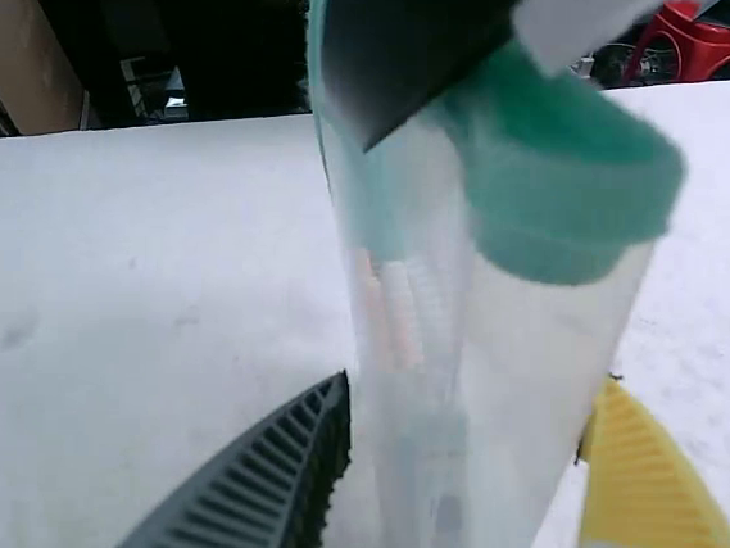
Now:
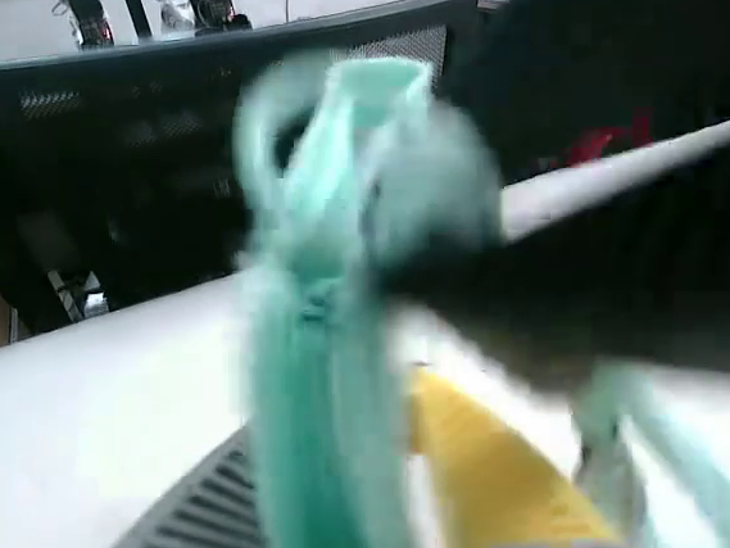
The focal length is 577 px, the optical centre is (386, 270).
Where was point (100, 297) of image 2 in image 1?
[181, 102]
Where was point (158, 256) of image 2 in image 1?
[247, 74]
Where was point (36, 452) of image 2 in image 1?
[125, 238]
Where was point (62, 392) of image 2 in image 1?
[152, 188]
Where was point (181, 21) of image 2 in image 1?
out of view
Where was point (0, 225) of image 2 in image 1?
[82, 0]
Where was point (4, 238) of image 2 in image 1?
[85, 15]
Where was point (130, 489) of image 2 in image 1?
[209, 293]
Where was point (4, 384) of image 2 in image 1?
[97, 167]
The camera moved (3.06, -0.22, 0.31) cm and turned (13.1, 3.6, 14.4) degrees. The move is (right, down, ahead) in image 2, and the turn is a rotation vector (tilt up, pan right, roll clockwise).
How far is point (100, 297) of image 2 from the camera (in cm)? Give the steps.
Same point in image 1: (181, 102)
Lens distortion: small
Corrected for the turn = (181, 102) rotated by (-13.1, -3.6, -14.4) degrees = (127, 294)
Shift in x = 127 - 100 = 27 px
Pixels from centre = 127 - 386 = -259 px
Depth = (focal length * move right - pixels from centre * move ahead) / shift = (577 * 3.06 - (-259) * 0.31) / 27 = (1765.62 - (-80.29)) / 27 = 1845.91 / 27 = 68.4 cm
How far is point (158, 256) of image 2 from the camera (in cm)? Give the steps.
Same point in image 1: (247, 74)
Lens distortion: small
Corrected for the turn = (247, 74) rotated by (-13.1, -3.6, -14.4) degrees = (188, 253)
Shift in x = 188 - 158 = 30 px
Pixels from centre = 188 - 386 = -198 px
Depth = (focal length * move right - pixels from centre * move ahead) / shift = (577 * 3.06 - (-198) * 0.31) / 30 = (1765.62 - (-61.38)) / 30 = 1827 / 30 = 60.9 cm
